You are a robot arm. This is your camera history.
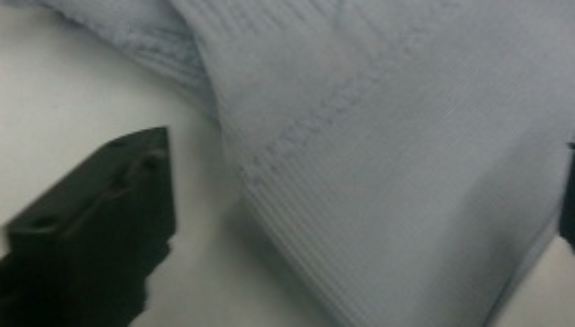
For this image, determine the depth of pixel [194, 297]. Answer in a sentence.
From the lens, pixel [194, 297] is about 0.11 meters away.

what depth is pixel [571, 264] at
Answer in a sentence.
The estimated depth of pixel [571, 264] from the camera is 0.11 meters.

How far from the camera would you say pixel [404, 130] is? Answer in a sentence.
The depth of pixel [404, 130] is 0.11 meters.

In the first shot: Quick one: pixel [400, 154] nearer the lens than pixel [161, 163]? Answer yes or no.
no

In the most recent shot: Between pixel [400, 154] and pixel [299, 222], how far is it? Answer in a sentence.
Pixel [299, 222] and pixel [400, 154] are 0.03 meters apart.

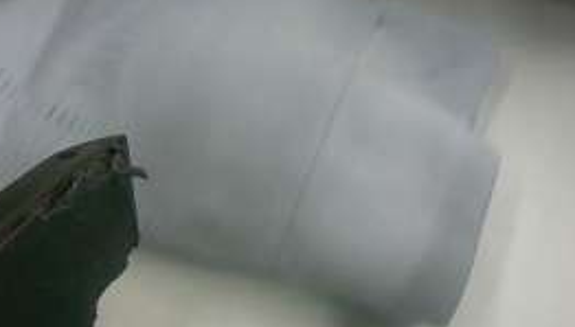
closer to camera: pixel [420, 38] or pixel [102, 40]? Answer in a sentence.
Between pixel [420, 38] and pixel [102, 40], the lens is nearest to pixel [102, 40].

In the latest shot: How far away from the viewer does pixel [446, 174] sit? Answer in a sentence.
The camera sees pixel [446, 174] at a depth of 0.16 meters.

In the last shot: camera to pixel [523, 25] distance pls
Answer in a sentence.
Along the camera's viewing axis, pixel [523, 25] is 0.24 meters out.

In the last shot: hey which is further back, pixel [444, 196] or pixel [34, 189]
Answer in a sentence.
Of pixel [444, 196] and pixel [34, 189], the more distant from the viewpoint is pixel [444, 196].

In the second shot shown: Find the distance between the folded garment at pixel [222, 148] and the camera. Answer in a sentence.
Looking through the camera, the folded garment at pixel [222, 148] is about 0.16 meters away.

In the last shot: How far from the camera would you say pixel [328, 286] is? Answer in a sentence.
The camera sees pixel [328, 286] at a depth of 0.16 meters.

